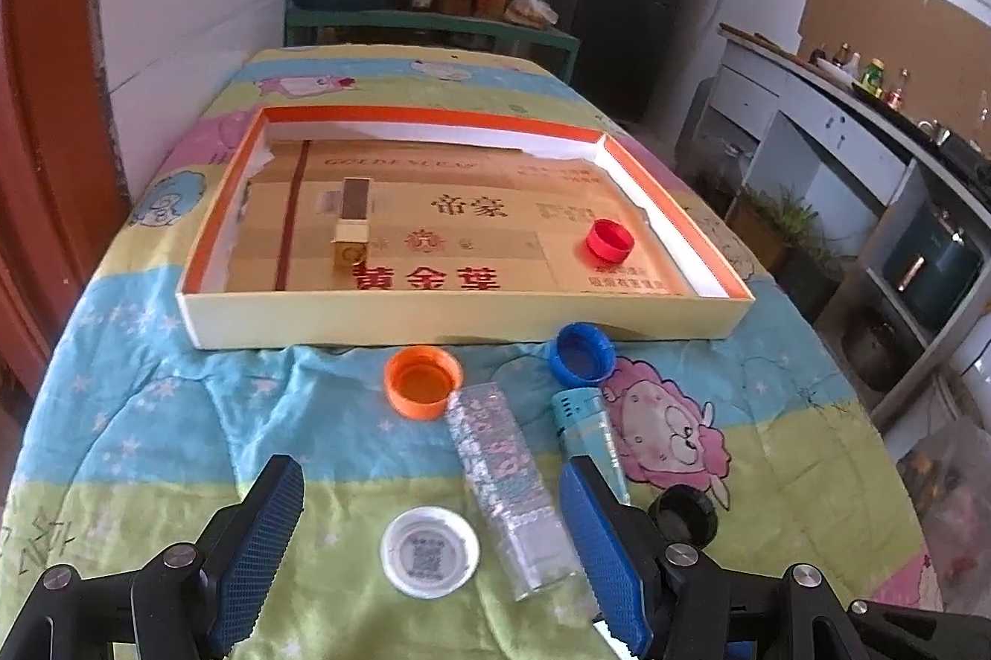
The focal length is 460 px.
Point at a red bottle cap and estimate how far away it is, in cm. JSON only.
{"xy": [610, 239], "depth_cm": 28.1}
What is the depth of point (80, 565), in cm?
11.4
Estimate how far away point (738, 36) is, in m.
1.00
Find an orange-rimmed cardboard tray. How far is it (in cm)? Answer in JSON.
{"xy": [482, 206], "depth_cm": 28.7}
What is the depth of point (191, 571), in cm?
6.8
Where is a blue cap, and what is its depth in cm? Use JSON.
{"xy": [581, 357], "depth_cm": 20.9}
